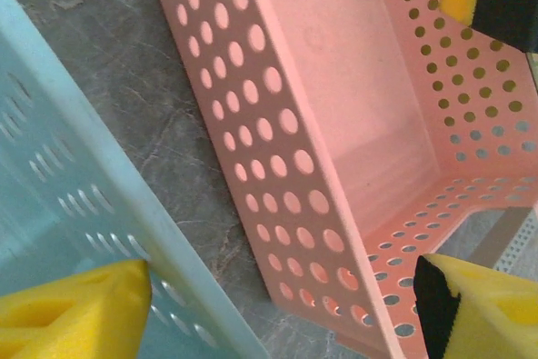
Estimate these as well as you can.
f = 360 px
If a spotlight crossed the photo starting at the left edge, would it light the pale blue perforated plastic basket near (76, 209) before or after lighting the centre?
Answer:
Before.
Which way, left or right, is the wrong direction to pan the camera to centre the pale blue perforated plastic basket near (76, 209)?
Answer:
Right.
